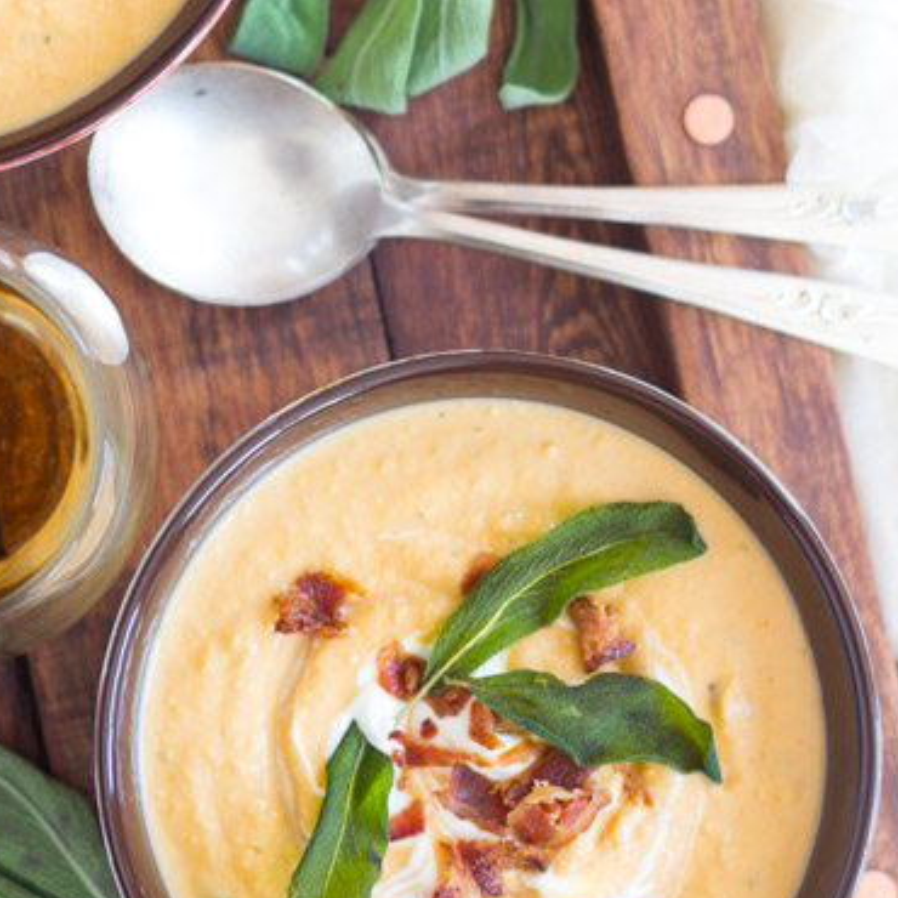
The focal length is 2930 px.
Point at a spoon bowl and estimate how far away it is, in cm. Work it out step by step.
Pixel: (236, 185)
Edges: (88, 161), (382, 209)
Apparent span = sqrt((382 - 88)^2 + (209 - 161)^2) = 298 px
Actual span ≈ 6.2 cm
Depth = focal length * actual span / apparent span = 2930 * 6.2 / 298 = 61.0 cm
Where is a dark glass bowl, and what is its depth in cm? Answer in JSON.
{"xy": [819, 877], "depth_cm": 57.0}
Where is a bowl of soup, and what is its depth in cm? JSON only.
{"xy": [484, 806], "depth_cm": 56.2}
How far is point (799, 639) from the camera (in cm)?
57.1
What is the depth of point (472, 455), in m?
0.568
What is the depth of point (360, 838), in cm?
54.4
